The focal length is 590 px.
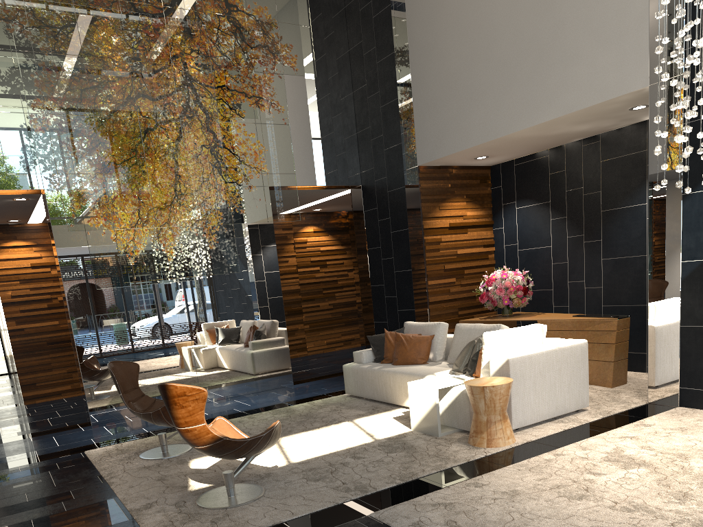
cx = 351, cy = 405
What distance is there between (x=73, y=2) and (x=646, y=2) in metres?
5.37

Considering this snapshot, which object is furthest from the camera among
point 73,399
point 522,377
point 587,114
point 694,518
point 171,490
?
point 73,399

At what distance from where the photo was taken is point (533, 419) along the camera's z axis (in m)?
5.22

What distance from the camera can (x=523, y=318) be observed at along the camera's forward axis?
7366mm

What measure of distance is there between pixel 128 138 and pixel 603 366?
570 cm

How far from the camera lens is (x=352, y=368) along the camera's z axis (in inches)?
284

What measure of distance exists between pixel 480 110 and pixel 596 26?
5.07ft

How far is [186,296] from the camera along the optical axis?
25.5ft

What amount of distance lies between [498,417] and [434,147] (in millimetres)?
4279

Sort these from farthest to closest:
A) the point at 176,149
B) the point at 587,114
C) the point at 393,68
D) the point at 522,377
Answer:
the point at 393,68 → the point at 176,149 → the point at 587,114 → the point at 522,377

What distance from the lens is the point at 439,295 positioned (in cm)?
822

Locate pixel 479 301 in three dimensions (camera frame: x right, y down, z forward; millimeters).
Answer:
(1861, -1513, 8602)

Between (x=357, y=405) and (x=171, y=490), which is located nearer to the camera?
(x=171, y=490)

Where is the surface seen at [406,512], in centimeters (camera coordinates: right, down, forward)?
(34, 66, 367)

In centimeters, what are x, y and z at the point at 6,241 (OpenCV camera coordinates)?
(-531, -252, 912)

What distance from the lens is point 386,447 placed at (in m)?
5.10

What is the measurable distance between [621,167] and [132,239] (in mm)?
5569

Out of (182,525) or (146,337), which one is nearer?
(182,525)

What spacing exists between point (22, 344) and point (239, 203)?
4.78 m

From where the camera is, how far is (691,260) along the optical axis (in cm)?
506

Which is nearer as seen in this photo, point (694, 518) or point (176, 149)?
point (694, 518)

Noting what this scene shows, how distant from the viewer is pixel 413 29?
24.1 feet

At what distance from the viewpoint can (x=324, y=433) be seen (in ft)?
19.0
